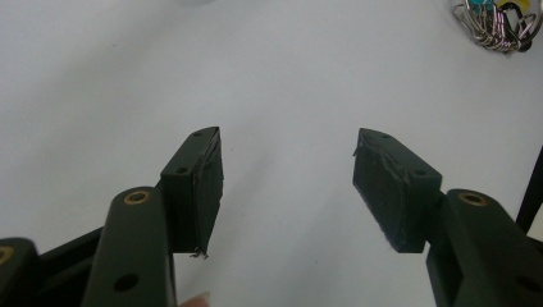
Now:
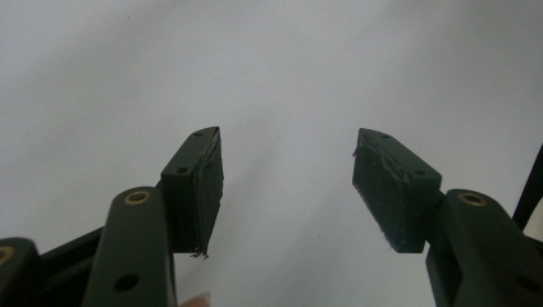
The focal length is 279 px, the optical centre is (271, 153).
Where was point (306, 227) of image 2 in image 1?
[301, 253]
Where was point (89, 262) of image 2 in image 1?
on the gripper
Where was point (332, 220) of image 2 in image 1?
[327, 244]
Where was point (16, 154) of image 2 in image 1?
[2, 195]
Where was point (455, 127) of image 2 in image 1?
[450, 139]
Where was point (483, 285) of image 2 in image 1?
on the gripper
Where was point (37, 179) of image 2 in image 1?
[25, 220]
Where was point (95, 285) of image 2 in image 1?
on the gripper
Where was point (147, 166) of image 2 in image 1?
hidden
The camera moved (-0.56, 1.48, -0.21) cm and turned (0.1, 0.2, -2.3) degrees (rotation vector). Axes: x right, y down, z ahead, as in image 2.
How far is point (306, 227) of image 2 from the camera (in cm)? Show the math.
Match in image 1: (301, 253)
Lens distortion: small
Corrected for the turn = (301, 253) rotated by (-0.1, -0.2, 2.3) degrees = (296, 255)
Shift in y = 255 - 227 = 28 px
Pixels from centre = 255 - 153 = 102 px
Depth = (focal length · move down - pixels from centre · move ahead) / shift = (279 · 1.48 - 102 · (-0.21)) / 28 = (412.92 - (-21.42)) / 28 = 434.34 / 28 = 15.5 cm
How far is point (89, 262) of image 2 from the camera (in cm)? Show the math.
Match in image 1: it moves with the camera, so can't triangulate
Depth ≈ 6.8 cm
